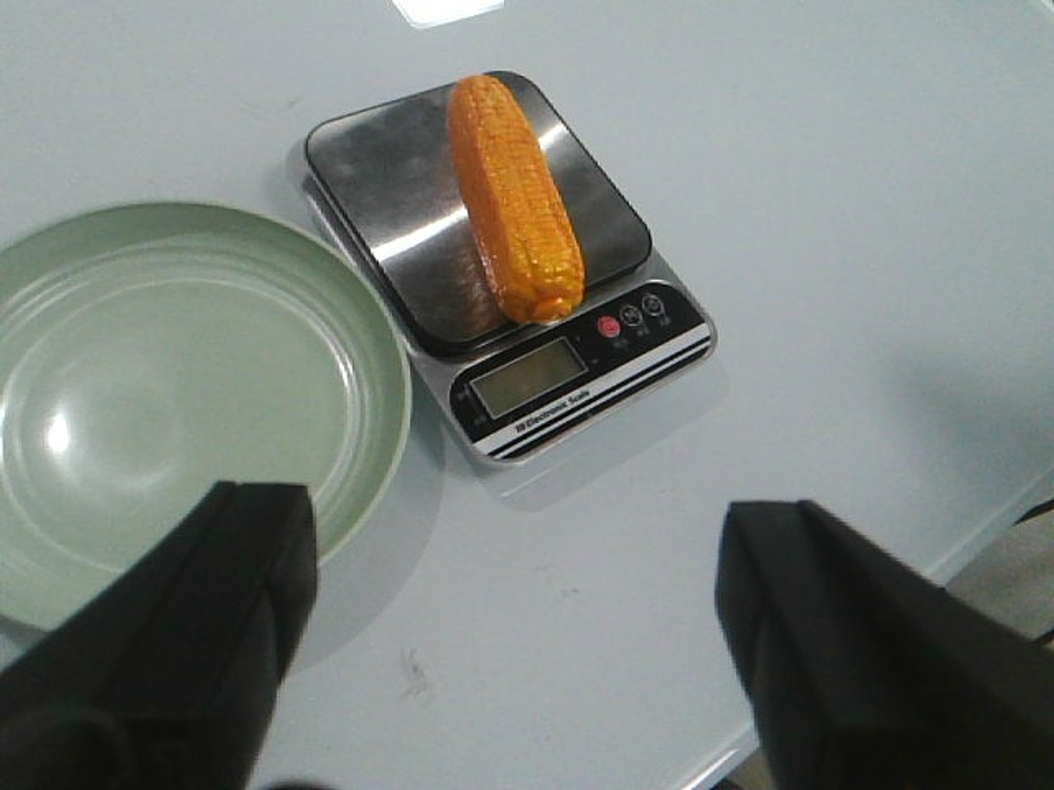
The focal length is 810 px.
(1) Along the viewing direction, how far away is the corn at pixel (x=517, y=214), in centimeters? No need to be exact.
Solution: Depth: 35 cm.
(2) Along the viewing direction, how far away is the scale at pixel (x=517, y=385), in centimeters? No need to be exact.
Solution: Depth: 37 cm.
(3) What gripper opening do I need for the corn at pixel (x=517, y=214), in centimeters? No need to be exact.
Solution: That'd be about 4 cm.
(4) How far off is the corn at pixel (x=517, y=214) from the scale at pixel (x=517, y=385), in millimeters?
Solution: Somewhere around 77 mm.
